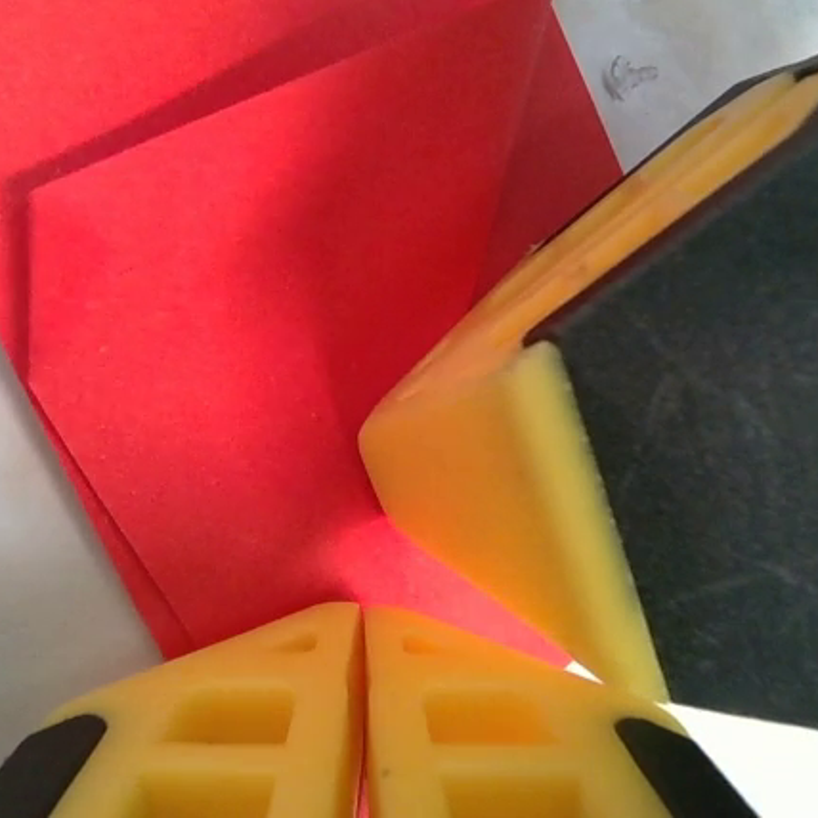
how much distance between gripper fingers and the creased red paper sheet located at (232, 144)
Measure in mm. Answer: 63
